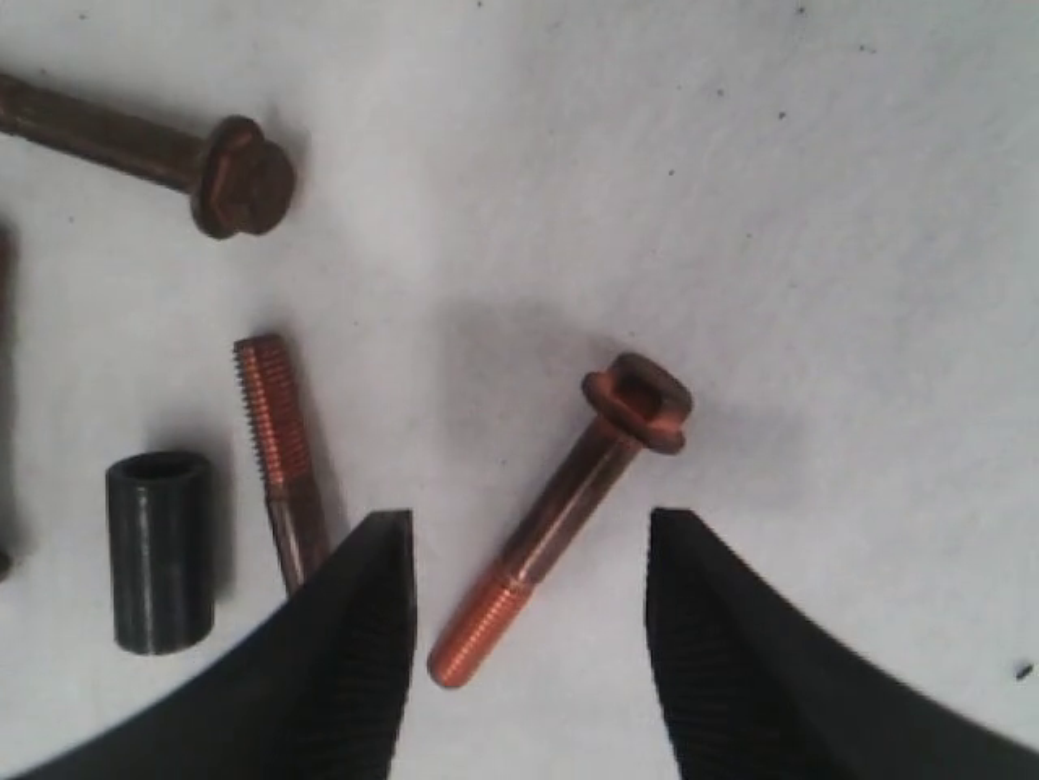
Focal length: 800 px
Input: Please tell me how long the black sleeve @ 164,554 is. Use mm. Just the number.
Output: 37
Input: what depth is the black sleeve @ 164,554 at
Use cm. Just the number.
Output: 14.6
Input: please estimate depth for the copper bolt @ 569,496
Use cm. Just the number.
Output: 14.1
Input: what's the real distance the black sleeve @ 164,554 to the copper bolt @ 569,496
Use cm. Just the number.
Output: 7.4
